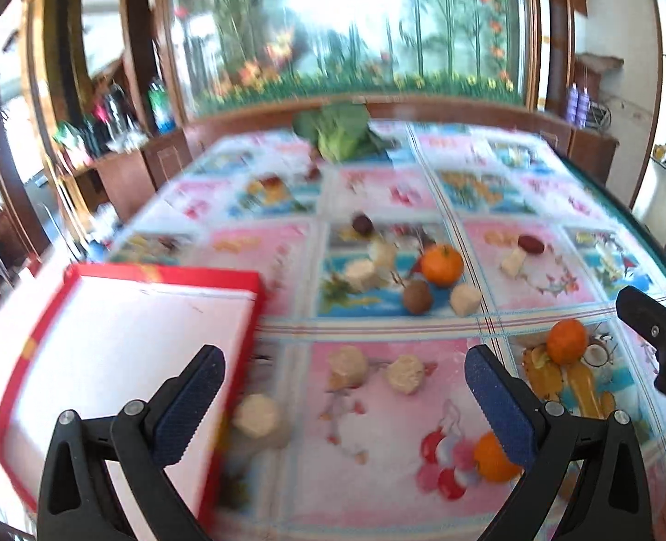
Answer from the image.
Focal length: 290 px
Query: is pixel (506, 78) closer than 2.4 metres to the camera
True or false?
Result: true
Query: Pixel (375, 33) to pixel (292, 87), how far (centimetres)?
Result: 46.9 centimetres
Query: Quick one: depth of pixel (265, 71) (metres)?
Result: 1.054 metres
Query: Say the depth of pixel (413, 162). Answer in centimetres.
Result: 41.8 centimetres
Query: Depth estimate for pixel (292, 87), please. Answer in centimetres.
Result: 112.4 centimetres
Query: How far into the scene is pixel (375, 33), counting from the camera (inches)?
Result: 37.1 inches
